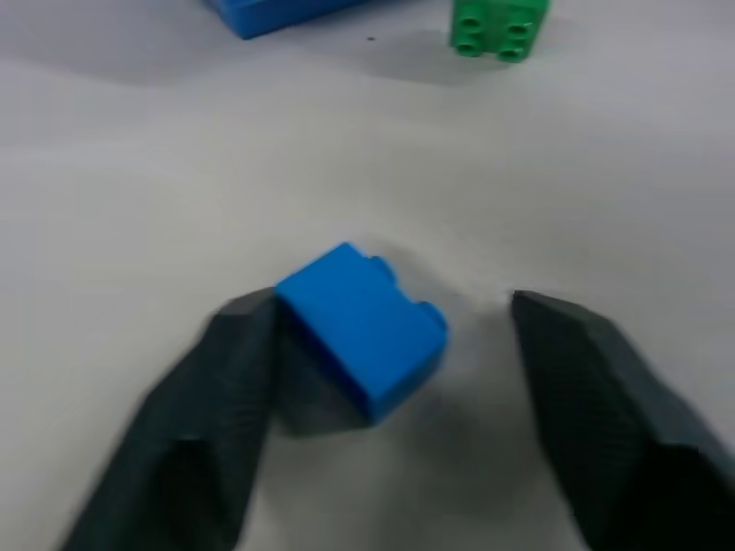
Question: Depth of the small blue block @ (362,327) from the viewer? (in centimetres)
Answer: Its depth is about 9.0 centimetres.

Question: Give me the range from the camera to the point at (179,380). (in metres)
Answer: The depth is 0.068 metres.

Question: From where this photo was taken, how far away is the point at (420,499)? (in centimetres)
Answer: About 8.4 centimetres from the camera.

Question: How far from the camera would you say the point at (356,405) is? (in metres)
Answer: Looks like 0.092 metres.

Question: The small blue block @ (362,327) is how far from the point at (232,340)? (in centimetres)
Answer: The distance is about 2.6 centimetres.

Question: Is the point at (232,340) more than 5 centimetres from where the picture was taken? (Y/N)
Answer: Y.

